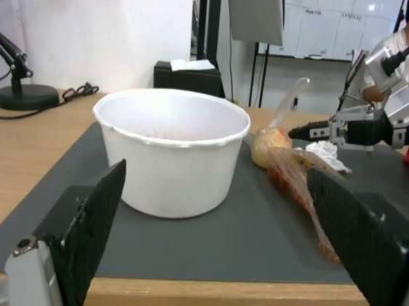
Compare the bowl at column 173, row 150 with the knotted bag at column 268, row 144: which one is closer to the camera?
The bowl
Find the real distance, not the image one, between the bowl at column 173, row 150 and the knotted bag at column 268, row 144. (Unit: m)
0.241 metres
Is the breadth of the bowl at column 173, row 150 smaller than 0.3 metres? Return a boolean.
True
